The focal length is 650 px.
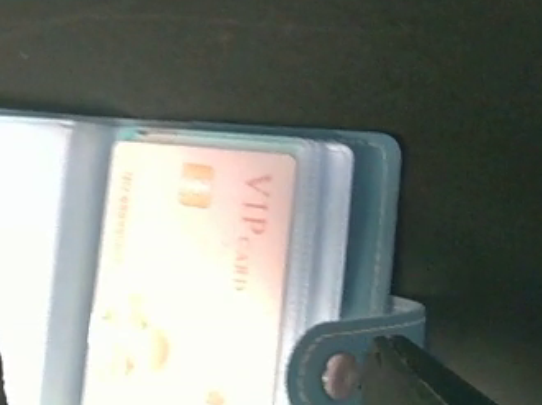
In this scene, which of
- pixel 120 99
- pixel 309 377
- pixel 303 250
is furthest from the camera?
pixel 120 99

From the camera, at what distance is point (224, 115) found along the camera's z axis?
7.34 inches

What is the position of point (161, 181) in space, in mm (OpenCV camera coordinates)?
(-30, -6, 176)

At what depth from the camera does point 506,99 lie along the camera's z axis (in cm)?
16.9

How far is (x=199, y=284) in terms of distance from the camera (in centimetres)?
17.2

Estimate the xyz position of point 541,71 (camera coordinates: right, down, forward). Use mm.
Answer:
(66, -33, 167)

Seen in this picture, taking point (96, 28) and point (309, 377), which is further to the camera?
point (96, 28)

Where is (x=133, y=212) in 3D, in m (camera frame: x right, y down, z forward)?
(-0.038, 0.003, 0.178)

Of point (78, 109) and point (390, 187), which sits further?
point (78, 109)

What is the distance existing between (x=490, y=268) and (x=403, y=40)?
0.062 meters

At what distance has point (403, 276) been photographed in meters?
0.173

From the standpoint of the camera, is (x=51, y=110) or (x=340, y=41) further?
(x=51, y=110)

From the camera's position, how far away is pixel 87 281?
182 mm

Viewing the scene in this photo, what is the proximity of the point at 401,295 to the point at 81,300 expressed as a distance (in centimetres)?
8.7

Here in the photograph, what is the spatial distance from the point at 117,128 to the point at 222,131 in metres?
0.031

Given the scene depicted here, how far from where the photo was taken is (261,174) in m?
0.169

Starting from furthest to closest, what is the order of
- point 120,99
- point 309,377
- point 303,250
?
point 120,99
point 303,250
point 309,377

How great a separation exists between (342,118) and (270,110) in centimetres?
2.0

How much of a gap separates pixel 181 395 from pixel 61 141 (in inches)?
3.09

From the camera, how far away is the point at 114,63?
19.6 centimetres

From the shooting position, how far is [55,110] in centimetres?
20.0

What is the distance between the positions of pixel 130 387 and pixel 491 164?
0.111m

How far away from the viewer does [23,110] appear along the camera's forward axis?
0.203 metres
